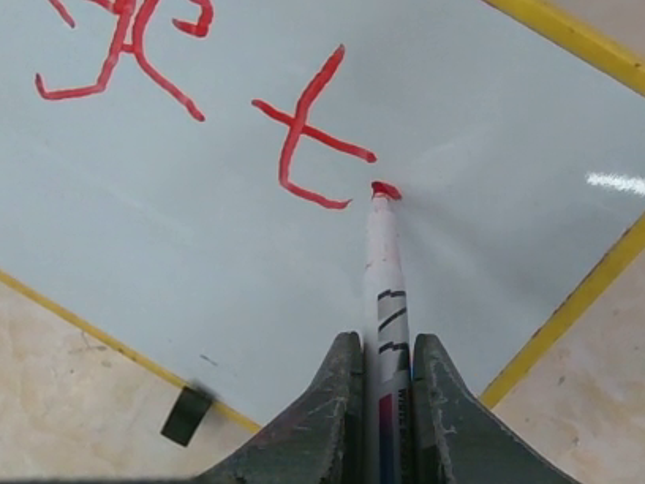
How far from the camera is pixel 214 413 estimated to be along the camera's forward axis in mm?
321

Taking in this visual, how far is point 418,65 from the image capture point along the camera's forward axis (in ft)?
0.52

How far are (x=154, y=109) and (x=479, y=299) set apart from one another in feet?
0.36

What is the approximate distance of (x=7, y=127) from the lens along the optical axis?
244 millimetres

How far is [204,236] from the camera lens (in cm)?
23.2

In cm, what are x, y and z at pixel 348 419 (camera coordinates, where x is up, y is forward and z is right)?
(-2.5, 9.4, 0.4)

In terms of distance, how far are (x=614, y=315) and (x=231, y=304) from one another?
0.18 m

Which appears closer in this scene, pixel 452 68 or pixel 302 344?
pixel 452 68

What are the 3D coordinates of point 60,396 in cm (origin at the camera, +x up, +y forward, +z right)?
(-7.1, 32.8, -11.8)

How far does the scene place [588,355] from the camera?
0.31 meters

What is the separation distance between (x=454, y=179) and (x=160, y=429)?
21.0cm

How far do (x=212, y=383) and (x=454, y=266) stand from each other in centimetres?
13.6

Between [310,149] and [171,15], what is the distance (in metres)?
0.05

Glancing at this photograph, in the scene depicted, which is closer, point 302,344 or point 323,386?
point 323,386

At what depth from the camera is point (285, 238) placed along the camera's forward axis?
21.5 cm

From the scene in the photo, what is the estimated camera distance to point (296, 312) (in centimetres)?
23.4

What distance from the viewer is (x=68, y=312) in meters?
0.30

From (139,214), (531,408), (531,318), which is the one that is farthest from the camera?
(531,408)

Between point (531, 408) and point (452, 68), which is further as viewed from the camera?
point (531, 408)

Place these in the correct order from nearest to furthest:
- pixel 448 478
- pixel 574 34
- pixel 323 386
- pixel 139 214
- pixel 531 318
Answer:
pixel 448 478 < pixel 323 386 < pixel 574 34 < pixel 531 318 < pixel 139 214

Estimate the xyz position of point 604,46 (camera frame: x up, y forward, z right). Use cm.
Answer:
(4.1, 13.7, 5.9)

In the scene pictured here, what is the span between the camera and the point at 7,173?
10.20 inches
